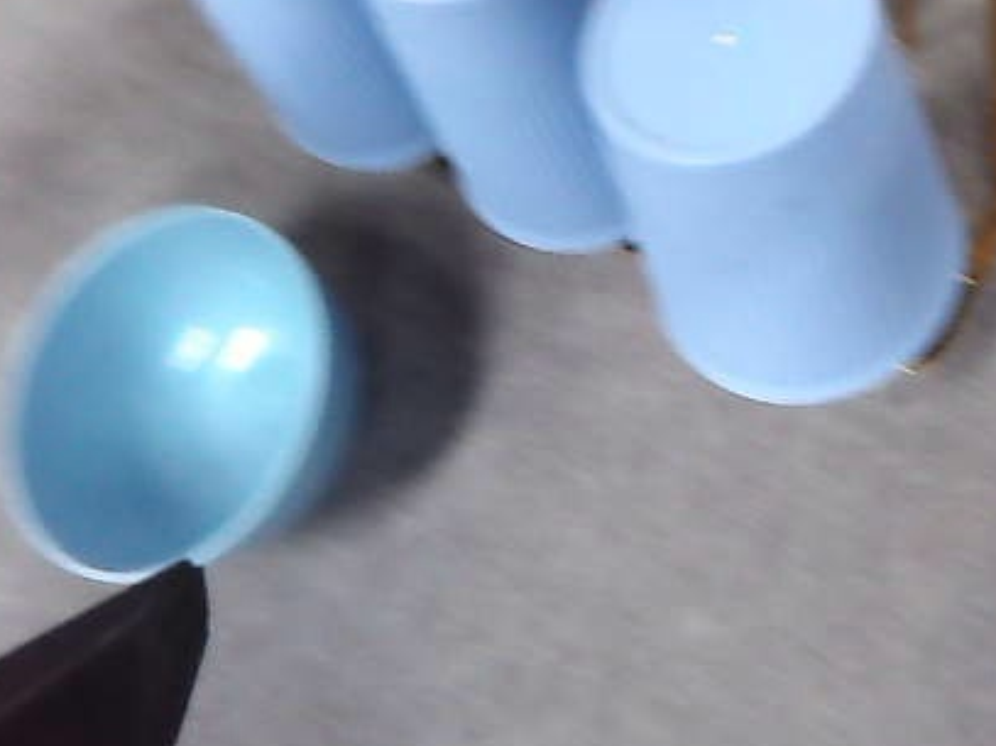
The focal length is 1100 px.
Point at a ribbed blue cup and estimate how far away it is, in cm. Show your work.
Location: (796, 216)
Endpoints: (630, 204), (920, 108)
Span in pixels = sqrt((920 - 630)^2 + (204 - 108)^2) = 305 px
Actual span: about 6.1 cm
Depth = focal length * actual span / span in pixels = 1100 * 6.1 / 305 = 22.0 cm
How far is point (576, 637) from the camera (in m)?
0.34
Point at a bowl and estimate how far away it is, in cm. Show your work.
Location: (182, 387)
Endpoints: (3, 471), (335, 310)
Span in pixels = sqrt((335 - 3)^2 + (471 - 310)^2) = 369 px
Actual span: about 12.2 cm
Depth = focal length * actual span / span in pixels = 1100 * 12.2 / 369 = 36.4 cm
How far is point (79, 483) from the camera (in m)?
0.37
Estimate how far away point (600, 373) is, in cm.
35.6
